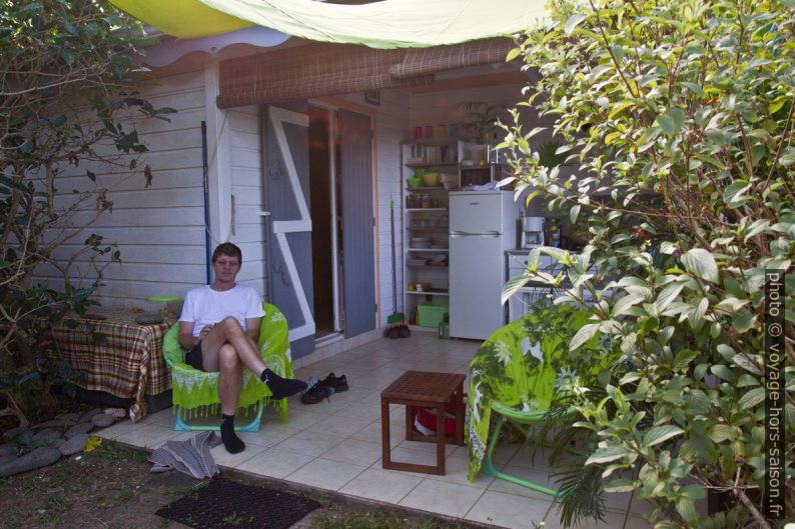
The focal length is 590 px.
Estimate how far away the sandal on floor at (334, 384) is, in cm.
455.3
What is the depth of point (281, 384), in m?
3.43
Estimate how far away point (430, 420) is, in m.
3.48
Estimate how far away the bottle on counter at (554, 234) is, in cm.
607.8
